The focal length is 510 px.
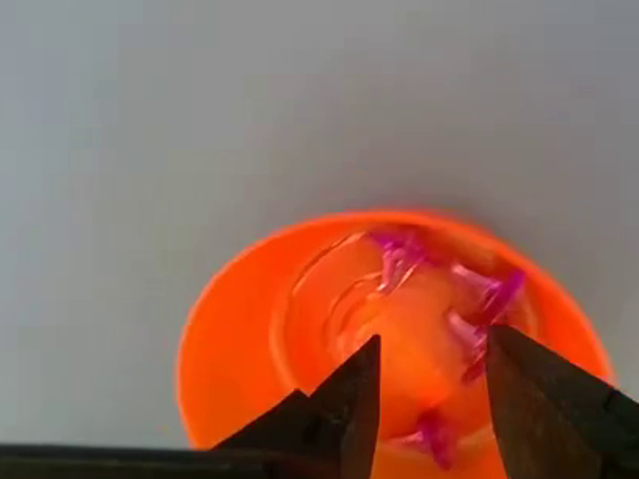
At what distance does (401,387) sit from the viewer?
0.577ft

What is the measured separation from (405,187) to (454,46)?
4.3cm

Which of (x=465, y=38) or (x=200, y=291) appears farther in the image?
(x=200, y=291)

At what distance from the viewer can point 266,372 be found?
177mm

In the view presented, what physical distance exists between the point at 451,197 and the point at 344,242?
3.7 cm

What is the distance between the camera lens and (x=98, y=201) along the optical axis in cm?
19.0

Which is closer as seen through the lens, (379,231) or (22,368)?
(379,231)

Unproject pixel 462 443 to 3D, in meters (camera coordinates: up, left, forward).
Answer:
(-0.072, -0.050, 0.172)

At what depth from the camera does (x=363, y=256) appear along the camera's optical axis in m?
0.167

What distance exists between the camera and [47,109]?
7.21 inches

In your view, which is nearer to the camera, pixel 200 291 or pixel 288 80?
pixel 288 80

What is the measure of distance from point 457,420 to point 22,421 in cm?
19.5

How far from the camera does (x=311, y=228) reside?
0.440ft

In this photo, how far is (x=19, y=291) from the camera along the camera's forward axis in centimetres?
21.4

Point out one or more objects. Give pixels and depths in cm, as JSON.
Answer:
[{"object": "round orange bowl", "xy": [231, 327], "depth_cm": 15.6}]

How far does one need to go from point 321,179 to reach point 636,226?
9.8cm

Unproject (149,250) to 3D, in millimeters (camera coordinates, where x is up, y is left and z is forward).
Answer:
(-4, 61, 192)

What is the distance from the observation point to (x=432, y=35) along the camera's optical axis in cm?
14.3
